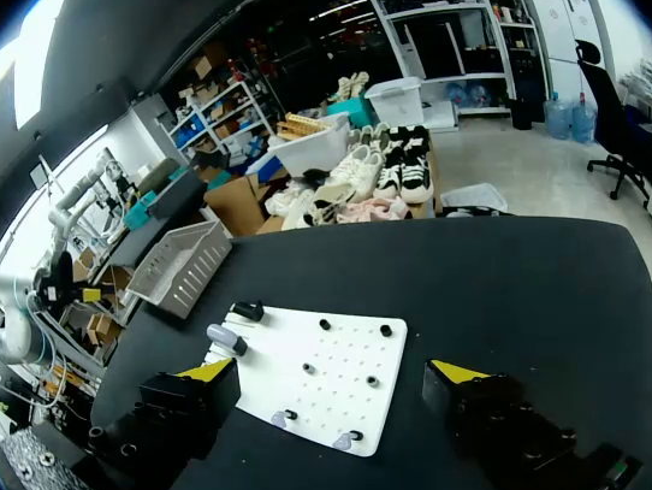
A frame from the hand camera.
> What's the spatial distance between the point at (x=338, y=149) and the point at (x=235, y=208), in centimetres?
84.7 cm
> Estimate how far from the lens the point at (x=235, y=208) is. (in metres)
1.650 m
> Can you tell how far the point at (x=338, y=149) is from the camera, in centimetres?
119.2 cm
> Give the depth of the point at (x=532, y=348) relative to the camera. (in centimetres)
18.2 cm
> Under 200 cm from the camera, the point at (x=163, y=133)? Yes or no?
no
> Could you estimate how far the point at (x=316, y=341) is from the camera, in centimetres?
29.9 cm
